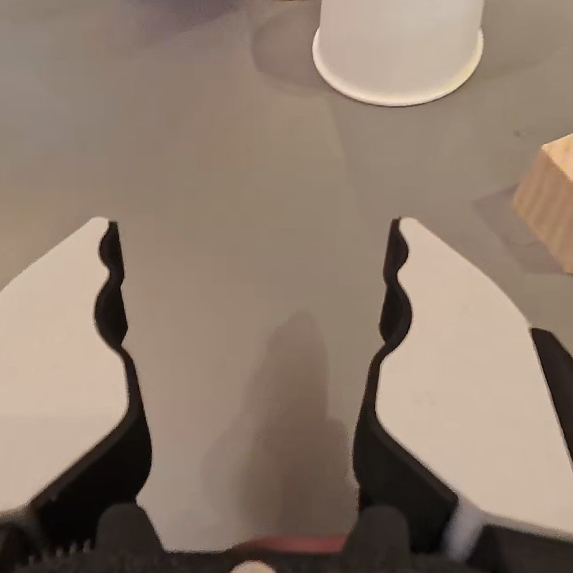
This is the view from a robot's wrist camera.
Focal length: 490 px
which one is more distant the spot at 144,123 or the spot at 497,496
The spot at 144,123 lies farther out.

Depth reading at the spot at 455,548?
Close to 69mm.

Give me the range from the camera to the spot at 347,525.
I'd say 175mm.

